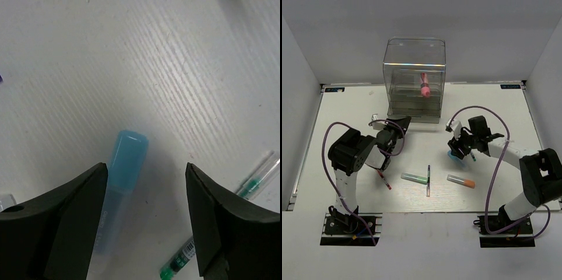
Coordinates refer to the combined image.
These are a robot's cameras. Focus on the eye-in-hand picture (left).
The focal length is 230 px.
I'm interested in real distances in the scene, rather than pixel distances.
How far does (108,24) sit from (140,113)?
0.071 metres

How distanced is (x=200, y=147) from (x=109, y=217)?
0.297ft

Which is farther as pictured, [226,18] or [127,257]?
[127,257]

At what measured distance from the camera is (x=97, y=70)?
0.178 meters

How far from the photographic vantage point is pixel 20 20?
17.7 cm

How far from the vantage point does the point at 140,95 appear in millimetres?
179

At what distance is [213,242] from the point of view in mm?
80

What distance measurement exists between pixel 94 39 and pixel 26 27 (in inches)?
2.05

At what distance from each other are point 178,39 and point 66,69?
0.089 metres

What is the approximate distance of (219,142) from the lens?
0.589ft

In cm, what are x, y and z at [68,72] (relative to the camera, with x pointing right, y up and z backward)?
(-5.5, 5.2, -17.9)

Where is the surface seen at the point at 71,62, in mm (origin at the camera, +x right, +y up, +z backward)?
(-52, 59, -178)

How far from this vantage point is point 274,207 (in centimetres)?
18.3

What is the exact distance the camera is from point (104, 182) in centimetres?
14.3

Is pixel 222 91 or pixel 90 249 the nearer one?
pixel 90 249

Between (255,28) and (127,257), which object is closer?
(255,28)

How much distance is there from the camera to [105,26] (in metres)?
0.175
